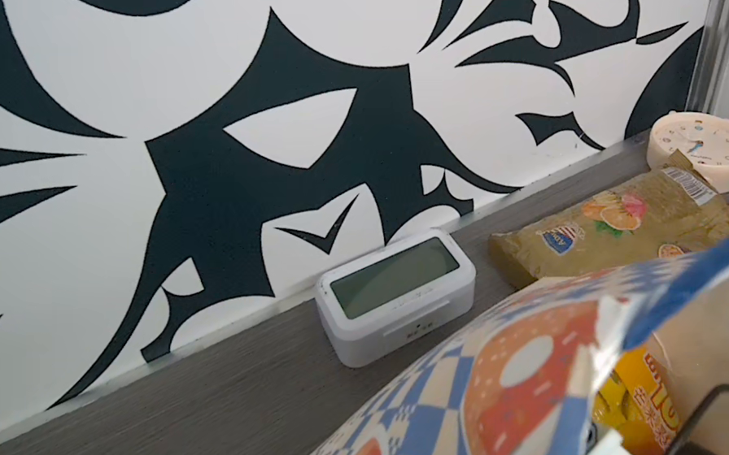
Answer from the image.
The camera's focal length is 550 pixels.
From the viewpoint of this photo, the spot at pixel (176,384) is 512 mm away.
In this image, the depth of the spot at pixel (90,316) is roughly 529 mm.
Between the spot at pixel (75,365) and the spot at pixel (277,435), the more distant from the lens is the spot at pixel (75,365).
